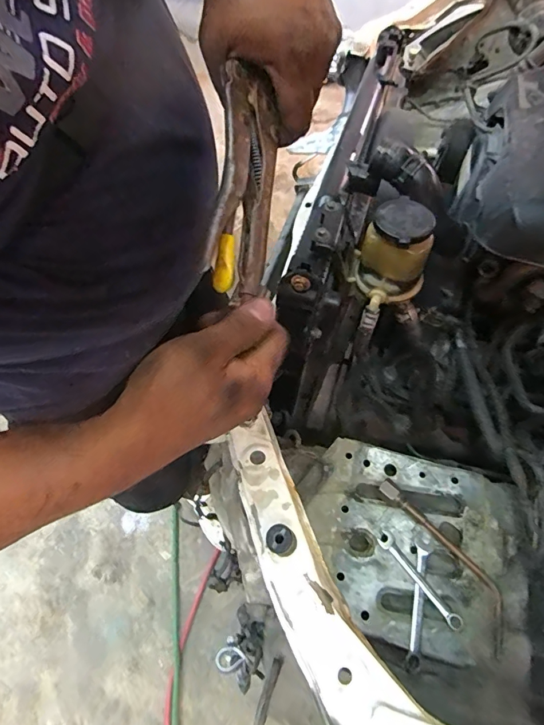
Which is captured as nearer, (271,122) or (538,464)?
(271,122)

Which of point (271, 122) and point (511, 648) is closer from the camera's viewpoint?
point (271, 122)

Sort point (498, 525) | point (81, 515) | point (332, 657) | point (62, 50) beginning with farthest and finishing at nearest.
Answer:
point (81, 515) → point (498, 525) → point (332, 657) → point (62, 50)

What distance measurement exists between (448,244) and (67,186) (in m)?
0.488

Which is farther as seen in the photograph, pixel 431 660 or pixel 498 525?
pixel 498 525

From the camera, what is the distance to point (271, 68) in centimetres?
28.5

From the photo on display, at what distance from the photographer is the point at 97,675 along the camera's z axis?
0.971 meters

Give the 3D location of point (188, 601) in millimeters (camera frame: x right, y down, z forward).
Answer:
(-208, 596, 1047)

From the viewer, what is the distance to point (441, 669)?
46.0 centimetres

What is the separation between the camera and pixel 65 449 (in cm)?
24.4

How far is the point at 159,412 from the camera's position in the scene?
0.249 m

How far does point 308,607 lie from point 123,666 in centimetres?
93.4

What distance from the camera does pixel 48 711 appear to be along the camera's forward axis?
0.929 meters

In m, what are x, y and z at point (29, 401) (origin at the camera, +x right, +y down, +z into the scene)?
(-0.255, 0.041, 0.440)

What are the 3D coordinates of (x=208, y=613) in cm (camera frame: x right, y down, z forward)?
(-16.0, 62.8, 105.0)

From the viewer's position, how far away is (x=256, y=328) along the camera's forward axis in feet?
0.909

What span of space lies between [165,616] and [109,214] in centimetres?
105.8

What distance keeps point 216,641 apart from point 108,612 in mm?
277

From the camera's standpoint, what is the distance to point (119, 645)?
100.6cm

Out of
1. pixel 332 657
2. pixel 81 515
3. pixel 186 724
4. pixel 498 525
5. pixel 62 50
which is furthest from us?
pixel 81 515

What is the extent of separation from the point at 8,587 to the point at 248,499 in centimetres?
102.8

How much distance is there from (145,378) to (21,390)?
0.811 feet

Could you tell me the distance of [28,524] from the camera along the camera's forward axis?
0.795ft
